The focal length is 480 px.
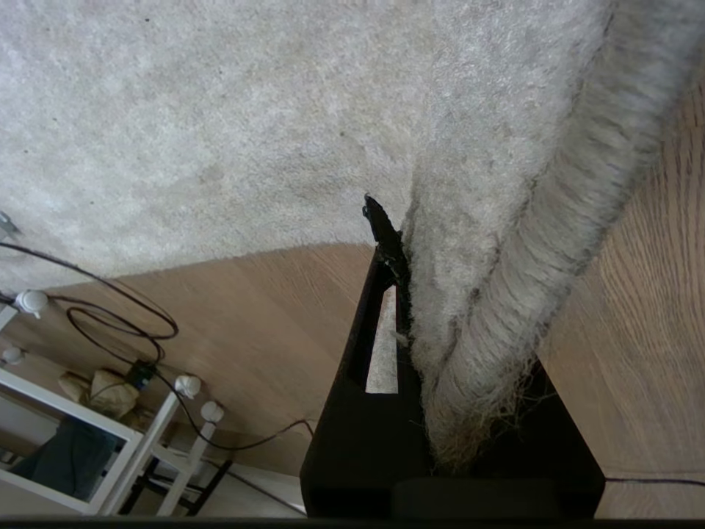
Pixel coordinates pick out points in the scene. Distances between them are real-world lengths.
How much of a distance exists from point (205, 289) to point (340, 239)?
0.316 meters

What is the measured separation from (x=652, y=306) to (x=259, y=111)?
41.4cm

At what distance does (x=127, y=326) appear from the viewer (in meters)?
1.032

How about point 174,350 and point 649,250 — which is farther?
point 174,350

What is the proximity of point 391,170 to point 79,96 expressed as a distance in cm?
31.8

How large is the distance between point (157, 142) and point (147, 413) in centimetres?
128.9

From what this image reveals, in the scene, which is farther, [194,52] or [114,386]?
[114,386]

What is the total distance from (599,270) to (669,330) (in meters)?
0.118

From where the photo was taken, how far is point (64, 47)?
443 millimetres

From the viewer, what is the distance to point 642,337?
49.5 cm

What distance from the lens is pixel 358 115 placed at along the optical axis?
38.3 cm

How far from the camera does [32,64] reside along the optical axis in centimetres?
47.6

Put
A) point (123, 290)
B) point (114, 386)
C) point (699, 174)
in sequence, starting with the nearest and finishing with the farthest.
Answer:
point (699, 174)
point (123, 290)
point (114, 386)

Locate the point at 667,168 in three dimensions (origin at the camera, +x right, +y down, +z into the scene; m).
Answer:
(0.230, -0.070, 0.336)

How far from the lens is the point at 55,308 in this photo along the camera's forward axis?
1.103 meters

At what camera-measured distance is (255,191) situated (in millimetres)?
508

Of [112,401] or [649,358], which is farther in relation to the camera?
[112,401]

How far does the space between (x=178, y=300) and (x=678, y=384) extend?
2.403ft

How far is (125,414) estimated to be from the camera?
152.9 centimetres

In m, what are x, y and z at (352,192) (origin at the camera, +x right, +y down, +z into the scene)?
(0.001, -0.067, 0.456)

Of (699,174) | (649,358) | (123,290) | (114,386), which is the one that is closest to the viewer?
(699,174)

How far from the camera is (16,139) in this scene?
1.953 ft

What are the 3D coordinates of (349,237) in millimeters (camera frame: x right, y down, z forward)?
(-2, -28, 514)
